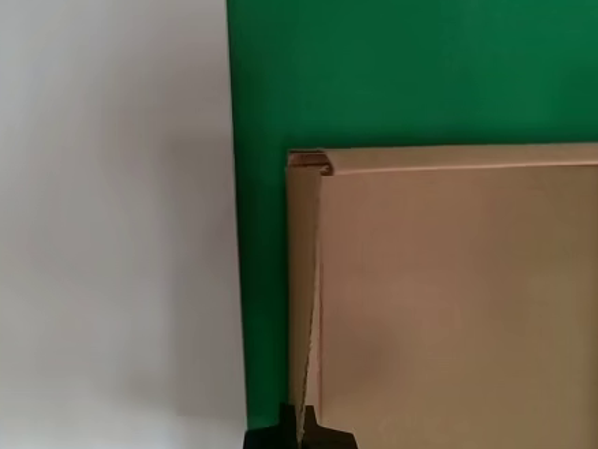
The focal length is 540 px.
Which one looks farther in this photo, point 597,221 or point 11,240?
point 597,221

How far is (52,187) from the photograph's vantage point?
0.595 ft

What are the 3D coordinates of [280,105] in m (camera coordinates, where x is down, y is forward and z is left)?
(-0.045, 0.202, 0.007)

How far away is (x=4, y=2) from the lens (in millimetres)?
175

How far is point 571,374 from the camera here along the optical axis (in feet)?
0.77

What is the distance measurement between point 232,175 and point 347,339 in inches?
3.09

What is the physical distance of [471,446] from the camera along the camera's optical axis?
0.747ft

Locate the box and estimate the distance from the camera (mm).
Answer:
(481, 328), 225 mm

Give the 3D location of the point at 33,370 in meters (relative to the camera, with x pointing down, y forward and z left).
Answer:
(0.051, 0.182, 0.093)

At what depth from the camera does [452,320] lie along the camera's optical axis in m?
0.22

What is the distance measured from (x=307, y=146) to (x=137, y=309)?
0.288ft

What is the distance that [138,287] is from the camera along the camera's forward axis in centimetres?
19.0

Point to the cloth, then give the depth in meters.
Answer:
[443,27], 0.217 meters

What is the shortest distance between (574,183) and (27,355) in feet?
0.73

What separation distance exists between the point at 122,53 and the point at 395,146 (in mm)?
109

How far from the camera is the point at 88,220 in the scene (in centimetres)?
18.5

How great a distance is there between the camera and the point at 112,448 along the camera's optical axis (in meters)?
0.19

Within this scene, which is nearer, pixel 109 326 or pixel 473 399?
pixel 109 326
